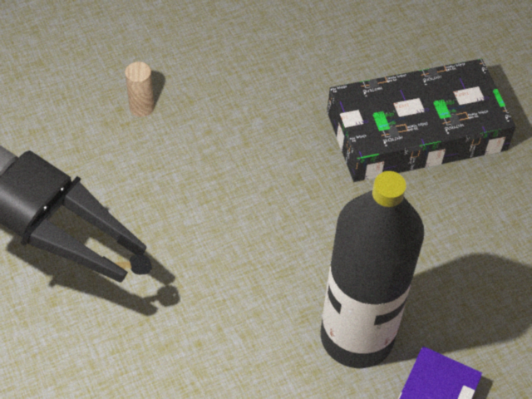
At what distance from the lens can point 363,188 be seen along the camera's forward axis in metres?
1.394

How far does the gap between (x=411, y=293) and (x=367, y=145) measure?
0.195 metres

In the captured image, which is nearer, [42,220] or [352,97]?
[42,220]

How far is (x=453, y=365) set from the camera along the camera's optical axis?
1.228m

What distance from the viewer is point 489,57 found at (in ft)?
5.000

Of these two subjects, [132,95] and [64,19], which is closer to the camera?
[132,95]

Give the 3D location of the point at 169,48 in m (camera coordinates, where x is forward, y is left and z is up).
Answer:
(1.516, 0.135, 0.211)

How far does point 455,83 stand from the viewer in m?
1.427

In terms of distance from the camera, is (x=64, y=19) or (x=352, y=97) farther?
(x=64, y=19)

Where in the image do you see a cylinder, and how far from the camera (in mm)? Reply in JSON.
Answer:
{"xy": [140, 89], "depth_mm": 1400}

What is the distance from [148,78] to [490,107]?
44.3 cm

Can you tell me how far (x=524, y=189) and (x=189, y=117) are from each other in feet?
1.473

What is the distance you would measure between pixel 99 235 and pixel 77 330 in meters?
0.132

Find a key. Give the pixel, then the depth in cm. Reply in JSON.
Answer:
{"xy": [137, 264], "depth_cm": 118.3}

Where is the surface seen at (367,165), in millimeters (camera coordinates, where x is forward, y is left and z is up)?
(1374, -129, 43)

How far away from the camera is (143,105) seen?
1.429 meters

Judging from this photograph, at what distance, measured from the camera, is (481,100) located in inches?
55.61

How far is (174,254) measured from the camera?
133.1 centimetres

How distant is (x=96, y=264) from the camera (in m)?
1.158
